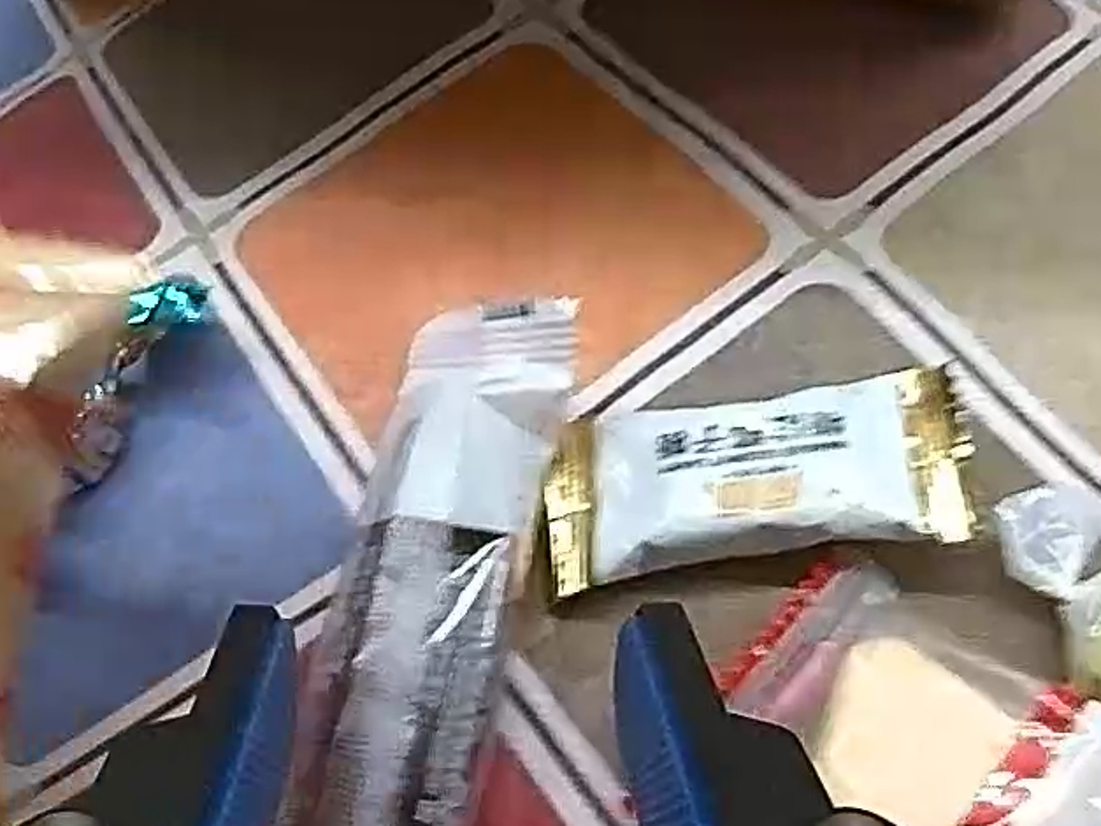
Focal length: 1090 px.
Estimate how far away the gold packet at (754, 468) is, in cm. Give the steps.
Actual size ≈ 1.9 cm
Opposite edges: (745, 401), (766, 551)
Size in the image = √((766 - 745)² + (551 - 401)²) = 151 px
Distance from the camera = focal length · actual size / size in the image = 1090 · 1.9 / 151 = 13.7 cm
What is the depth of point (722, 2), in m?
0.186
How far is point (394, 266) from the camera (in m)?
0.175
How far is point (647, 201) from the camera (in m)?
0.168
